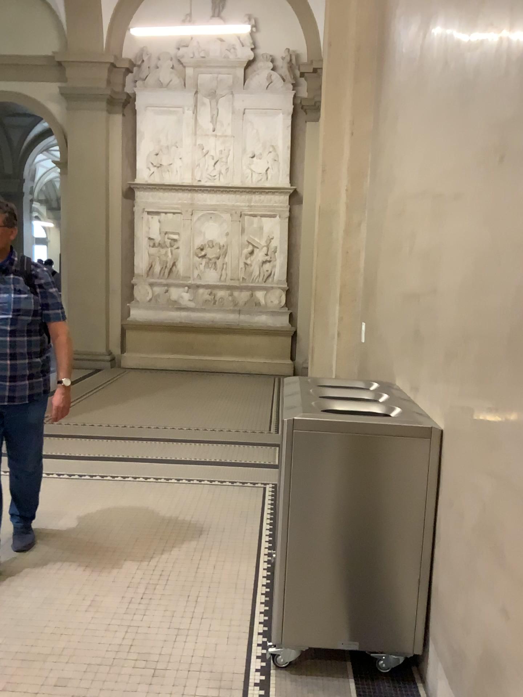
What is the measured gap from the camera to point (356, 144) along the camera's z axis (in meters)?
4.38

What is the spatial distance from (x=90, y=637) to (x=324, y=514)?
1.14 m

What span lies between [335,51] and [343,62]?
22 centimetres

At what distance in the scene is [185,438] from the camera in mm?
4855

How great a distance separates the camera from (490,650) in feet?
5.06

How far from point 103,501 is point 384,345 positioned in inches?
82.0

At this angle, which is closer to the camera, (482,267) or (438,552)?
(482,267)

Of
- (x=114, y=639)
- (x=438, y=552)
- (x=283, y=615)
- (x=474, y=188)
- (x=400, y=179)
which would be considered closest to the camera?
(x=474, y=188)

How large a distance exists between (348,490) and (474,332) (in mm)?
750

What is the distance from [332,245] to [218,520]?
228cm

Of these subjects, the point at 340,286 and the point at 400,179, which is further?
the point at 340,286

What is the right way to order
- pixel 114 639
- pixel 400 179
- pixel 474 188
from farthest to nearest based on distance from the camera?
pixel 400 179
pixel 114 639
pixel 474 188

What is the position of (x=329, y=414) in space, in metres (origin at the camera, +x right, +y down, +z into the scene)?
(0.26, 0.26, 2.28)

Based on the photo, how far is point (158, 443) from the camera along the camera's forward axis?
4.86 meters

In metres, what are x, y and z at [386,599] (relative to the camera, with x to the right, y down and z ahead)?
(0.47, 0.95, 2.20)

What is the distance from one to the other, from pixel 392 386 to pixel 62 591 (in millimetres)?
1908

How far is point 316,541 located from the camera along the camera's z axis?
2.18 meters

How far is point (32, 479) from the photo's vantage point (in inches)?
123

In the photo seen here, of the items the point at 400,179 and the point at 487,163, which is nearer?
the point at 487,163

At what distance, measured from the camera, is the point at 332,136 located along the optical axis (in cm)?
470

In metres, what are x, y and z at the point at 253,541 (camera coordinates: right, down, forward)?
(-0.05, 1.11, 3.32)

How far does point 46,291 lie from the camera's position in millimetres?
2895

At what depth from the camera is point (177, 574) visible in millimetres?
2938
